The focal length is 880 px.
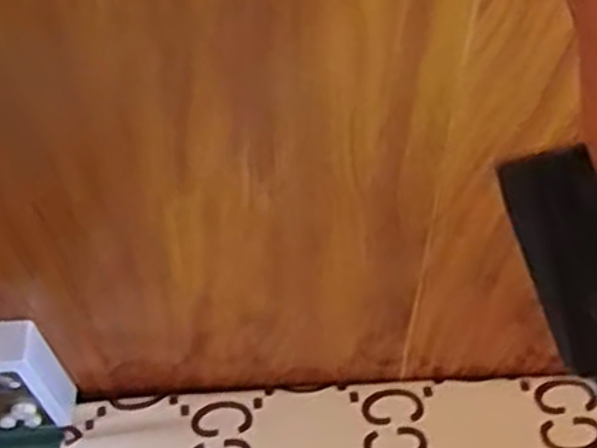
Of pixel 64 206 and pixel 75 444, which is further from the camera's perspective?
pixel 75 444

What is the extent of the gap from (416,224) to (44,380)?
0.271 m

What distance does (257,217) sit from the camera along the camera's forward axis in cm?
47.1

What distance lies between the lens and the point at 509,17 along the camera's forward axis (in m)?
0.364

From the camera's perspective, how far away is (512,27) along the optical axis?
0.368 metres

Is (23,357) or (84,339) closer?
(23,357)

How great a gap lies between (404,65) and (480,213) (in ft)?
0.415

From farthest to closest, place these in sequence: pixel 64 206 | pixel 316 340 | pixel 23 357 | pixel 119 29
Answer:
pixel 316 340, pixel 23 357, pixel 64 206, pixel 119 29

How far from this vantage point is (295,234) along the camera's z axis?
19.26 inches

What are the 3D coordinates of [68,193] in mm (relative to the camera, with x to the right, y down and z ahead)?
(-122, -16, 460)

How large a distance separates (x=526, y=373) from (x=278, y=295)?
0.712 ft

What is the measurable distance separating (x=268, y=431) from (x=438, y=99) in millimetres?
324

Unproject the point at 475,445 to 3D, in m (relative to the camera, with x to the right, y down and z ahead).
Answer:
(0.126, 0.158, 0.632)

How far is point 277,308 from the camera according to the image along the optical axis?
56.9 cm

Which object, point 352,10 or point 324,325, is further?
point 324,325

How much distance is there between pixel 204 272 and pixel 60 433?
7.58 inches

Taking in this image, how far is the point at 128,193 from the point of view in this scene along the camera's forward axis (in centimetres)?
45.5

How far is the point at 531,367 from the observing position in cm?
65.4

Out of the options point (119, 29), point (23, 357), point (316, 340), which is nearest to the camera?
point (119, 29)

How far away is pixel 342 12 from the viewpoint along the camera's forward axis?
1.164 ft

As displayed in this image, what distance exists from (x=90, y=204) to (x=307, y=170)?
0.125m

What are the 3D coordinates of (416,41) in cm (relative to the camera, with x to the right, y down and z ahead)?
(4.9, -7.6, 37.0)

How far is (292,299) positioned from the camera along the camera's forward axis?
560mm
